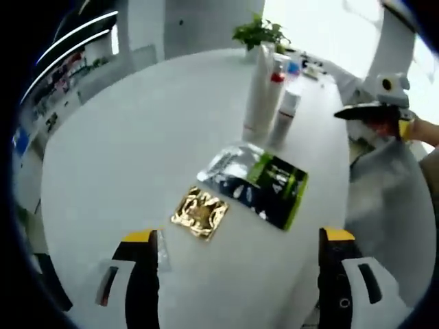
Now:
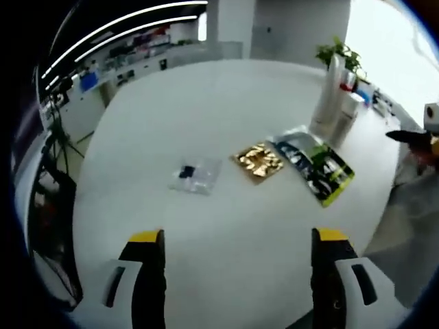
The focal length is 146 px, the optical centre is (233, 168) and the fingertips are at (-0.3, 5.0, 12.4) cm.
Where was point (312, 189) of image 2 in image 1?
[267, 219]
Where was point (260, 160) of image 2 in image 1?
[201, 211]
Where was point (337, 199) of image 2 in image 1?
[296, 215]
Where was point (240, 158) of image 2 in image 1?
[179, 217]
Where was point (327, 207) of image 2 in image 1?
[289, 229]
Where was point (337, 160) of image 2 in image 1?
[285, 167]
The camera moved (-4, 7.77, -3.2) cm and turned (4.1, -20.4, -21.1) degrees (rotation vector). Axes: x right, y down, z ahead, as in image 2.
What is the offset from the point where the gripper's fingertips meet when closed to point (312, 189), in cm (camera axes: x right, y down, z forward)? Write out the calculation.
Match in image 1: (267, 219)
Lens distortion: large, but it mostly cancels out here
With the camera's turn undone = (267, 219) rotated by (-4.1, 20.4, 21.1) degrees = (302, 260)
Shift in y = 260 - 189 = 71 px
Pixels from centre = 260 - 168 = 92 px
Depth = (focal length · move down - pixels from centre · move ahead) / shift = (146 · 7.77 - 92 · (-3.2)) / 71 = (1134.42 - (-294.4)) / 71 = 1428.82 / 71 = 20.1 cm
Right of the camera ≈ 12.2 cm
Down from the camera ≈ 3.2 cm
Offset = (right, down, depth) - fingertips = (12.2, 3.2, 20.1) - (-0.3, 5.0, 12.4) = (12.5, -1.8, 7.7) cm
Between the fingers? no
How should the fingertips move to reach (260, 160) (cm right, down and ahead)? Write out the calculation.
Match in image 1: (201, 211)
Lens distortion: small
With the camera's turn undone = (201, 211) rotated by (-4.1, 20.4, 21.1) degrees = (237, 216)
Shift in y = 216 - 160 = 56 px
Pixels from centre = 216 - 168 = 48 px
Depth = (focal length · move down - pixels from centre · move ahead) / shift = (146 · 7.77 - 48 · (-3.2)) / 56 = (1134.42 - (-153.6)) / 56 = 1288.02 / 56 = 23.0 cm
Right of the camera ≈ 4.4 cm
Down from the camera ≈ -1.3 cm
Offset = (right, down, depth) - fingertips = (4.4, -1.3, 23.0) - (-0.3, 5.0, 12.4) = (4.7, -6.3, 10.6) cm
Between the fingers? no
